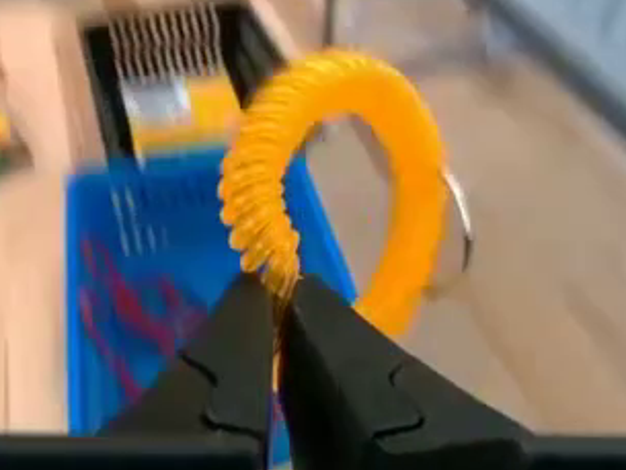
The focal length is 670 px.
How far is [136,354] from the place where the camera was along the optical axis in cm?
30.5

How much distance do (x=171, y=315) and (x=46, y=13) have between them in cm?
32.8

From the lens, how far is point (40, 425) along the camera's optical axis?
28.2cm

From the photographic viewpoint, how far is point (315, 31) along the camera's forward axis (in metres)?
0.506

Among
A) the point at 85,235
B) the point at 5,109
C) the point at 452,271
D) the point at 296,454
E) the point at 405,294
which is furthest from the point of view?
the point at 5,109

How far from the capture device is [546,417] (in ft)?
1.005

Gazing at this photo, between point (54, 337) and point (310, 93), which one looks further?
point (54, 337)

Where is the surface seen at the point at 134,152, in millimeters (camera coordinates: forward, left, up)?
(379, 105, 48)

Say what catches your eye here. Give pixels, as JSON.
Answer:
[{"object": "ring", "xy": [257, 259]}]

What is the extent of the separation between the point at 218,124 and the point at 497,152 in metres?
0.169

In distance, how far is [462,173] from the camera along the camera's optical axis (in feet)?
1.336

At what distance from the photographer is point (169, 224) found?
1.096 ft

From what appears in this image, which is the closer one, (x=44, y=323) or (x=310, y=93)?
(x=310, y=93)

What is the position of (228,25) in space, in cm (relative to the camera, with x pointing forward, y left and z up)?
(43.8, 5.7, 14.1)

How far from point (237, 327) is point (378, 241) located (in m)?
0.287

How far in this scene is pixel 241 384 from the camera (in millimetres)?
69

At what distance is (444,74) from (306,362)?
0.421m

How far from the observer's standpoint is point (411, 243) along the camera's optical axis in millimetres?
130
